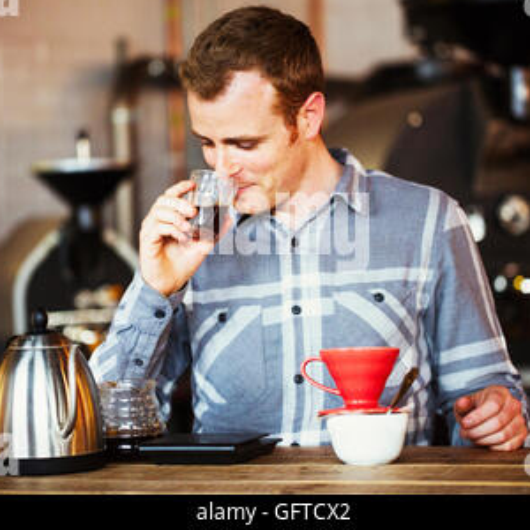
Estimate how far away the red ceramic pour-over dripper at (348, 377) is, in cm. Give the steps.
Endpoints: (300, 368), (393, 368)
Physical size ≈ 14.2 cm
Size in the image = 393 − 300 = 93 px
Focal length ≈ 1110 px
Depth = focal length × physical size ÷ size in the image = 1110 × 14.2 ÷ 93 = 169.5 cm
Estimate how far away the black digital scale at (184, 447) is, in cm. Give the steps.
Endpoints: (107, 448), (274, 448)
Physical size ≈ 25.7 cm
Size in the image = 274 − 107 = 167 px
Depth = focal length × physical size ÷ size in the image = 1110 × 25.7 ÷ 167 = 170.8 cm
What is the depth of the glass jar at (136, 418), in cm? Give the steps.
Endpoints: (130, 379), (130, 455)
Physical size ≈ 12.7 cm
Size in the image = 455 − 379 = 76 px
Depth = focal length × physical size ÷ size in the image = 1110 × 12.7 ÷ 76 = 185.5 cm
